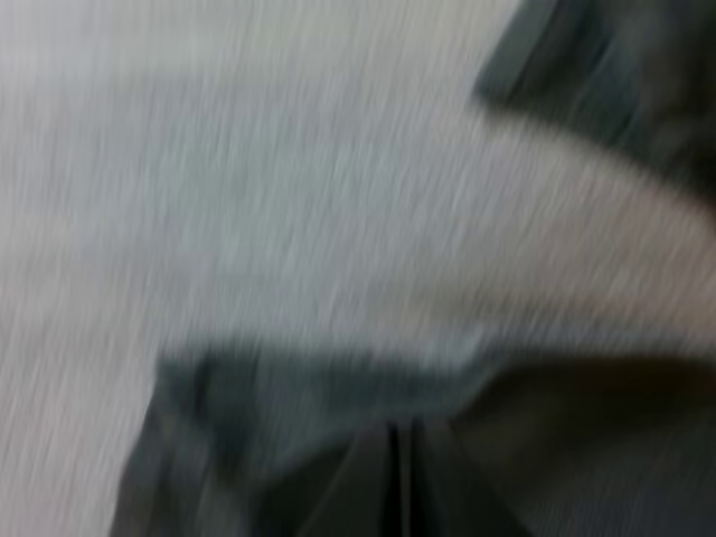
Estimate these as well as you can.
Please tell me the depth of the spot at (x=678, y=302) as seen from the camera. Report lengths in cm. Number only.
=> 26.8
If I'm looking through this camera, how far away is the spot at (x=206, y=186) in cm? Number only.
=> 34.3
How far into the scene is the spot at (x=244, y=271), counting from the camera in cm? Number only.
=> 32.7
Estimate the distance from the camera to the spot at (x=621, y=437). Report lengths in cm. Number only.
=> 26.1
